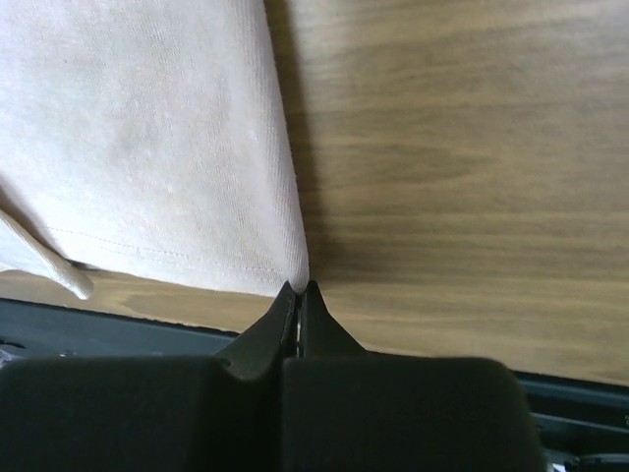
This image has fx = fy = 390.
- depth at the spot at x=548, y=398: 17.7 cm.
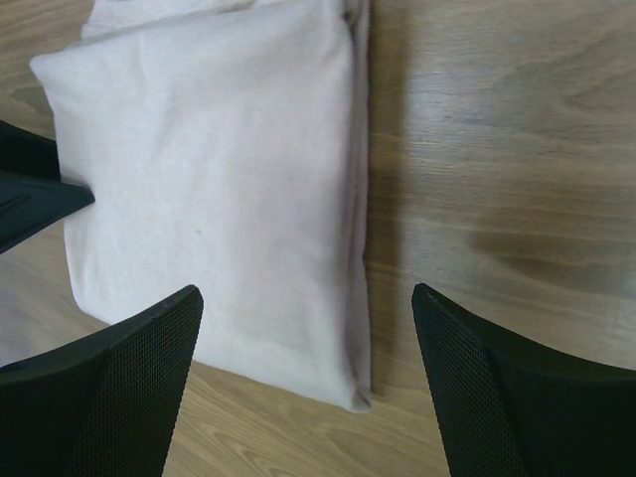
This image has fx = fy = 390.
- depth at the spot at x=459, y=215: 16.8 cm.
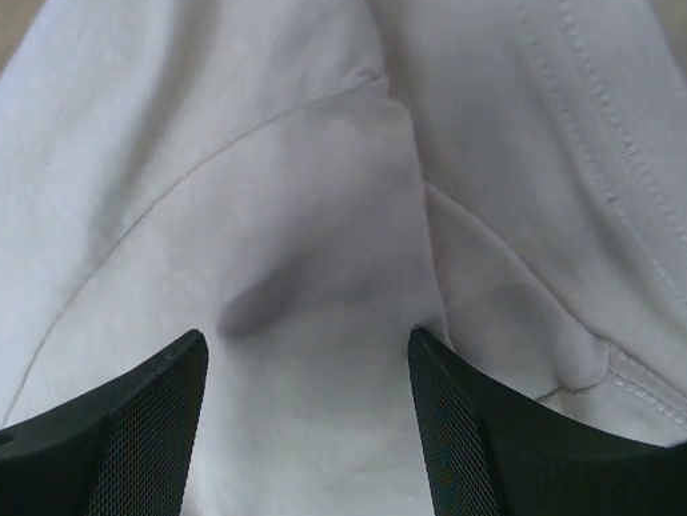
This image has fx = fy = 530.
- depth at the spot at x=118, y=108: 14.7 cm.
